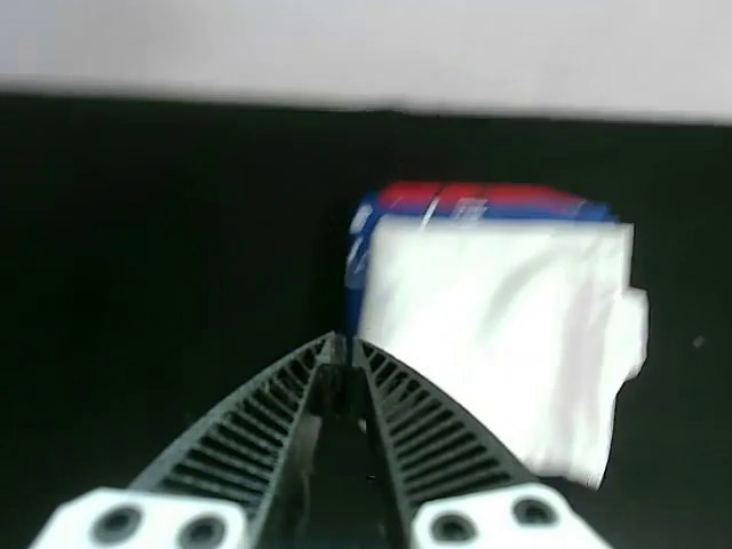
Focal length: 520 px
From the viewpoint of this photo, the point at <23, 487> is 13 inches away.
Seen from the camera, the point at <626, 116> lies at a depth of 19 inches.
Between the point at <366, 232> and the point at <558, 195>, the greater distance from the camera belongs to the point at <558, 195>.
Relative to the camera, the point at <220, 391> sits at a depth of 14 inches.
